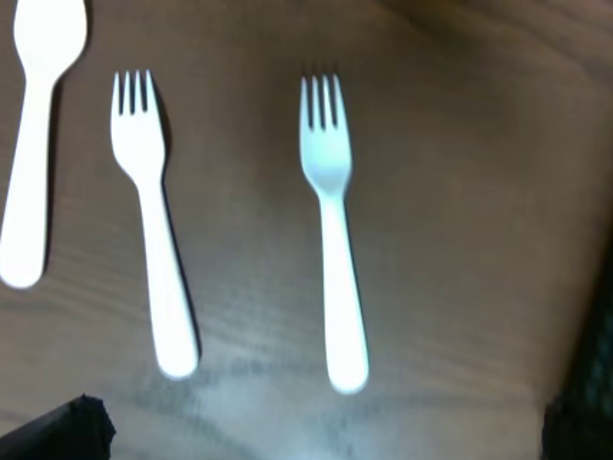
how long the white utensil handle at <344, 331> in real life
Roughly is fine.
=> about 106 millimeters
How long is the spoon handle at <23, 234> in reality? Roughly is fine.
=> about 105 millimeters
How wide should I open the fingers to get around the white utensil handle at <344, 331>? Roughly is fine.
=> about 18 millimeters
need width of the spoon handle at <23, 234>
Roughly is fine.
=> about 19 millimeters
